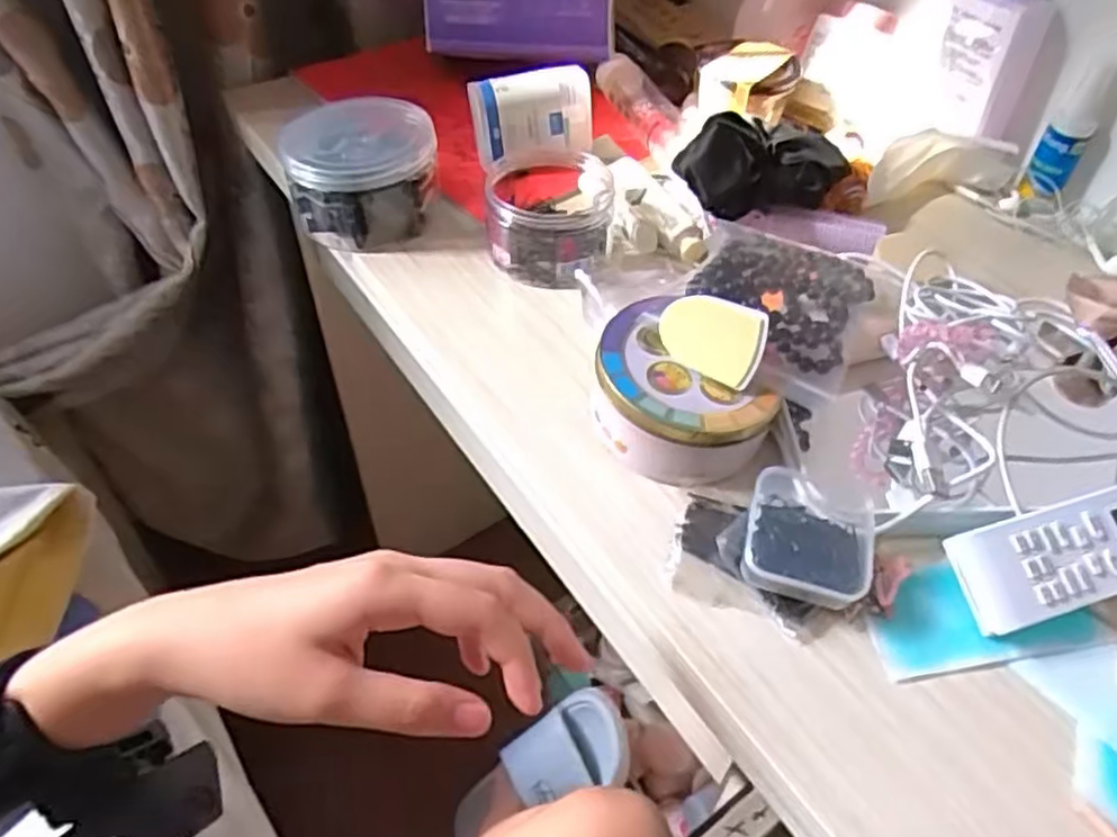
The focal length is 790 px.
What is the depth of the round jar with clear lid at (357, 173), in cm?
52.4
